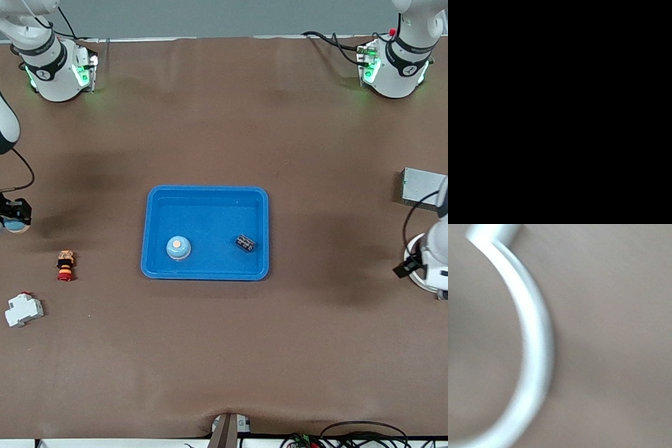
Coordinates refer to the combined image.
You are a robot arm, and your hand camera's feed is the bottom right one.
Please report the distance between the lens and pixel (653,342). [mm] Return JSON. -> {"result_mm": 230}
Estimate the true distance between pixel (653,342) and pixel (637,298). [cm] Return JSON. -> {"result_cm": 2.8}
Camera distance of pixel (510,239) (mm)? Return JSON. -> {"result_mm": 241}
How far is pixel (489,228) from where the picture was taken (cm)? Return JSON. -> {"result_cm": 22.3}
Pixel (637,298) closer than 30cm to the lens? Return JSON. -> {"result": true}
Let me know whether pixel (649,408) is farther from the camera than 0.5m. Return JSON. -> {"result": false}
